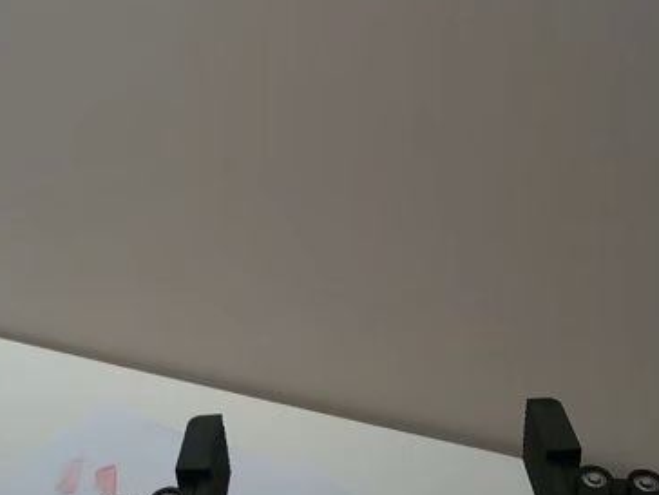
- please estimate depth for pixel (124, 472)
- 43.6 centimetres
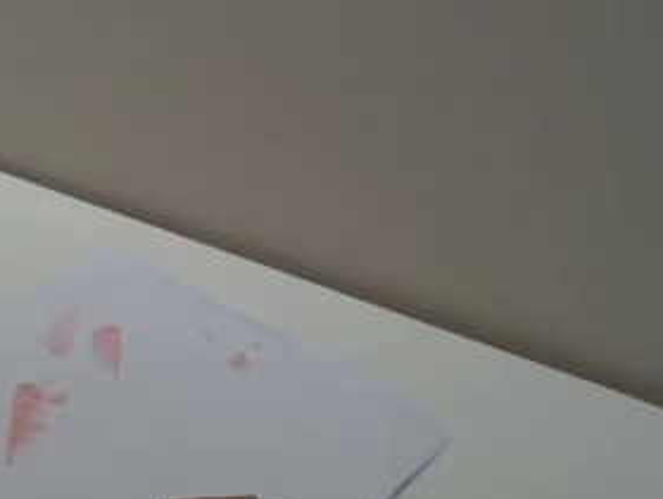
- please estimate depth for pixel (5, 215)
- 49.1 centimetres
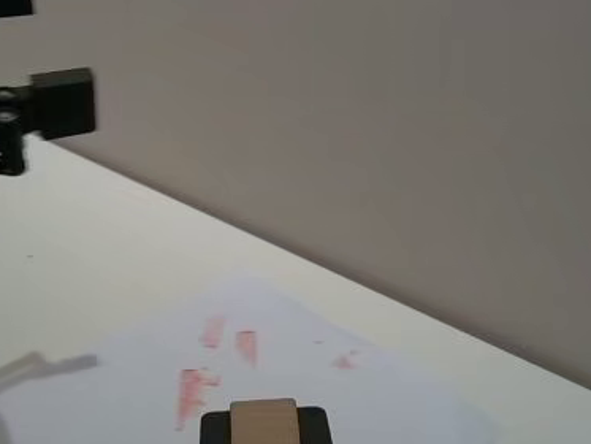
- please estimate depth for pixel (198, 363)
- 36.1 centimetres
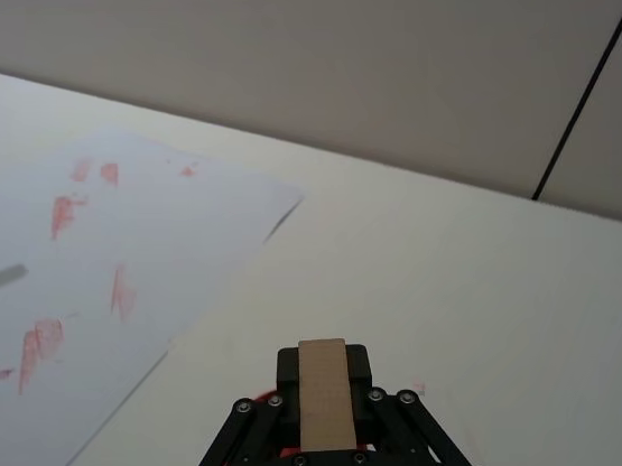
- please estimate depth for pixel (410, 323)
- 26.0 centimetres
